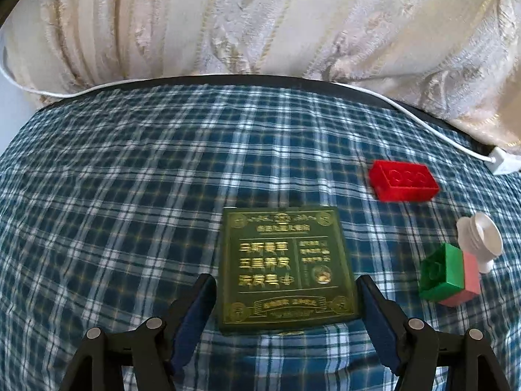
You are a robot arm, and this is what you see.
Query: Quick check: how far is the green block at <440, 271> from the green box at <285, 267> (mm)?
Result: about 105 mm
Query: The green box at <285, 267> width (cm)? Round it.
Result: about 6 cm
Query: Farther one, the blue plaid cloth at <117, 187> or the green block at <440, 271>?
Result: the blue plaid cloth
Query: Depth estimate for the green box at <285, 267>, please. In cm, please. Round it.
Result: about 11 cm
